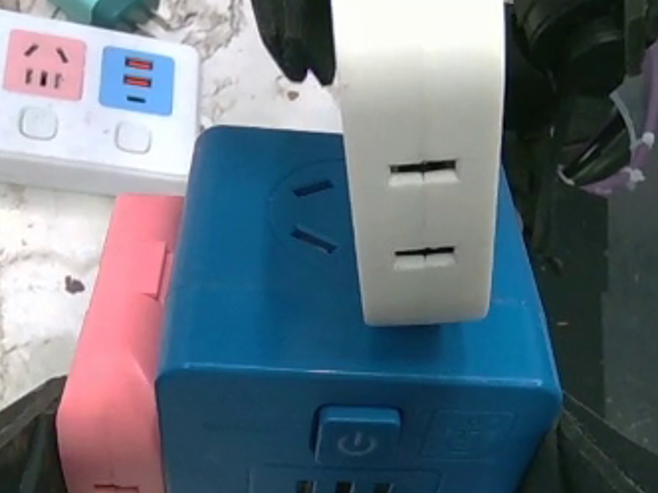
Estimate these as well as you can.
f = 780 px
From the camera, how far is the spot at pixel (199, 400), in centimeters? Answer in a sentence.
Looking through the camera, the spot at pixel (199, 400) is about 10.9 cm away.
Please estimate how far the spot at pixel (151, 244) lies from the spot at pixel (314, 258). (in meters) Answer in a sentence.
In the real scene, the spot at pixel (151, 244) and the spot at pixel (314, 258) are separated by 0.036 m, point to point.
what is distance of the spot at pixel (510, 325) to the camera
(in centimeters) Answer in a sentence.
The distance from the camera to the spot at pixel (510, 325) is 11.5 cm.
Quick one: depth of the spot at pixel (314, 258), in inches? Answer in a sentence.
The spot at pixel (314, 258) sits 4.7 in from the camera.
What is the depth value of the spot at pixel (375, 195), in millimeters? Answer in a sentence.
The distance between the lens and the spot at pixel (375, 195) is 88 mm.
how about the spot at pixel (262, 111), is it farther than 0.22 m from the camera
yes
